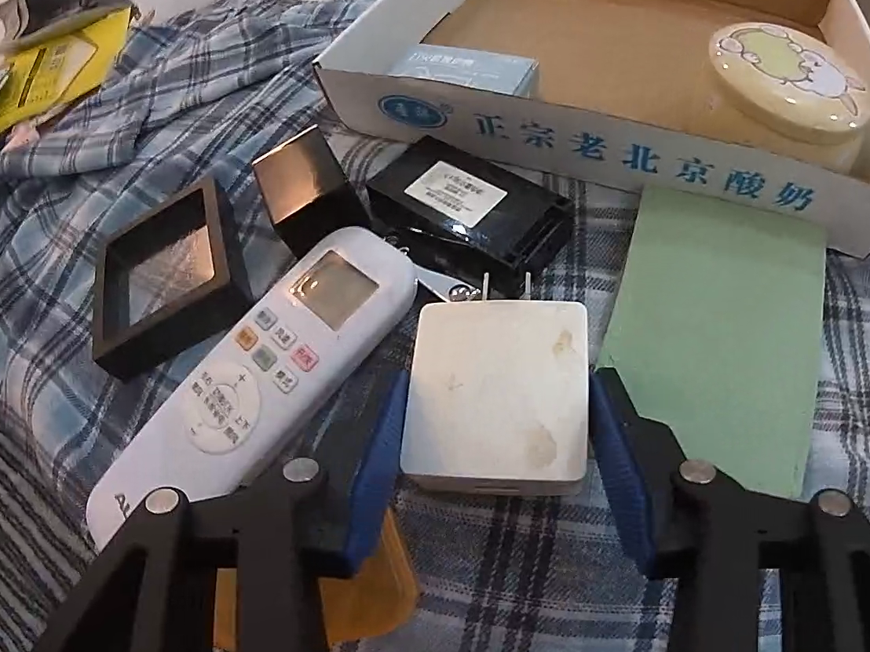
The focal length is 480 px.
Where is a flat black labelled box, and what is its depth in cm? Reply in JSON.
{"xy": [470, 208], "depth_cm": 15.8}
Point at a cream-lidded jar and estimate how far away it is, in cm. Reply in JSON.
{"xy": [793, 83], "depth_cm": 13.7}
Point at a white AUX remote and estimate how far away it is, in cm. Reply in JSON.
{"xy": [260, 359], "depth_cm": 13.0}
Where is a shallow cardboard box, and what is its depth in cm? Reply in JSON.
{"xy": [618, 153], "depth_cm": 16.1}
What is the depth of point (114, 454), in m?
0.126
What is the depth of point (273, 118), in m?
0.230
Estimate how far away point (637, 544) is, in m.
0.068
